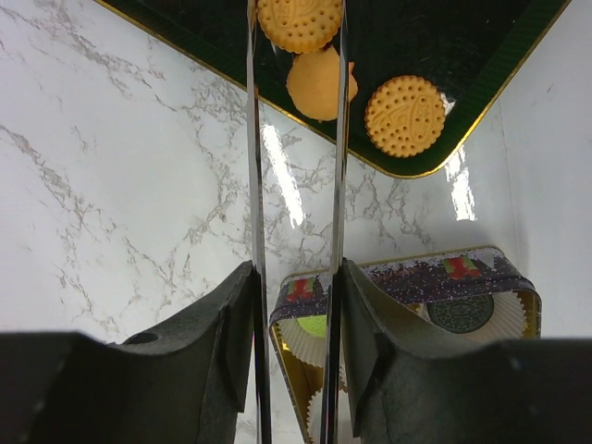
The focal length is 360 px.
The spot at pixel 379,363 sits 0.069 metres from the camera.
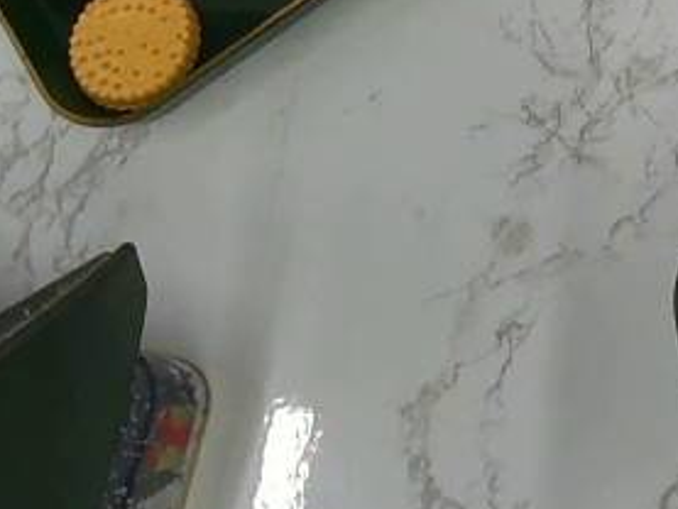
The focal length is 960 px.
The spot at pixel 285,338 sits 0.314 metres from the camera.
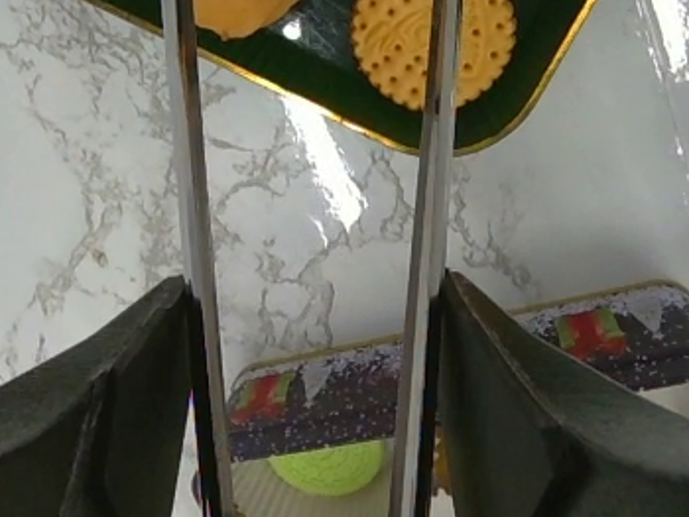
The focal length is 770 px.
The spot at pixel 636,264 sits 0.258 metres from the camera.
